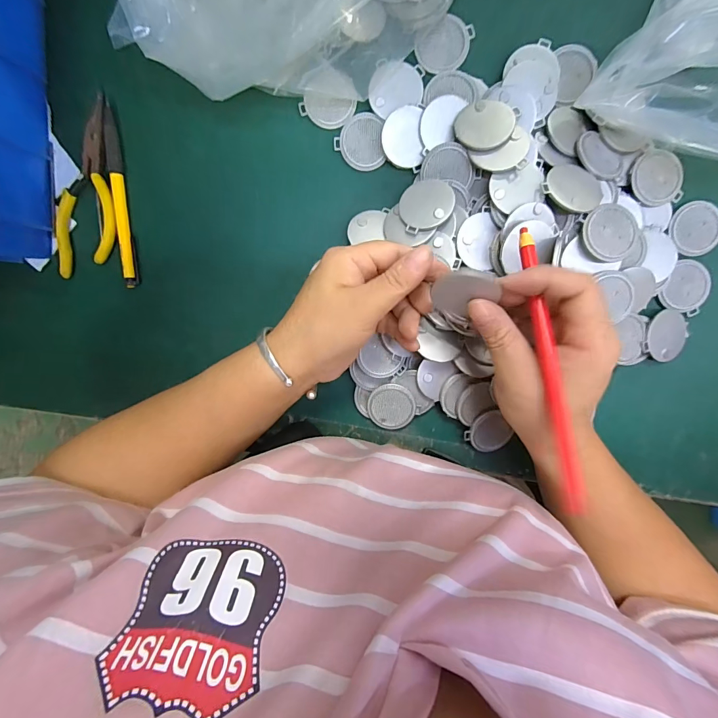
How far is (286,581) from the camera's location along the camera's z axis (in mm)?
164

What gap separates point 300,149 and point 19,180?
0.715 ft

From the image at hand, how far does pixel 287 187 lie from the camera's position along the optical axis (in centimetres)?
30.3

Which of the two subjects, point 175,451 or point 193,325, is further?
point 193,325

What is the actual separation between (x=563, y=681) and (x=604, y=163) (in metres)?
0.315

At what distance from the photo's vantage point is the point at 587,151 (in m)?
0.273

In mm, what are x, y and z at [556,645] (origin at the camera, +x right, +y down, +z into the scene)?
(80, 116, 151)

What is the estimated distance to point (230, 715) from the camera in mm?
123

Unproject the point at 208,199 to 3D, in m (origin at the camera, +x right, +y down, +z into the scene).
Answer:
(-0.123, -0.131, 0.305)

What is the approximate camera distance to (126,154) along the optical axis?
299 mm

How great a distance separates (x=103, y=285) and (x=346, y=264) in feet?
0.735

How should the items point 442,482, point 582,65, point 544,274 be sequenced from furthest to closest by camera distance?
point 582,65, point 442,482, point 544,274

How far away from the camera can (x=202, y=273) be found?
314 mm

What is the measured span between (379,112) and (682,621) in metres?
0.385

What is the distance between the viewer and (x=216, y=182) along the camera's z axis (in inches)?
11.94

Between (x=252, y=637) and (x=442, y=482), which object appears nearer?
(x=252, y=637)

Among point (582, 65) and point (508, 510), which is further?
point (582, 65)

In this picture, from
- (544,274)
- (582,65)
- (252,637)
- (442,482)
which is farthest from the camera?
(582,65)

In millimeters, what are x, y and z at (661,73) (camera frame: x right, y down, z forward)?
(187, -177, 231)

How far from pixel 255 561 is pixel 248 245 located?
0.787ft

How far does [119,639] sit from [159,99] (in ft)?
1.147

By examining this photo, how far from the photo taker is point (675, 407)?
0.313 meters

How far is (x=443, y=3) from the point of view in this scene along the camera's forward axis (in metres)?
0.261
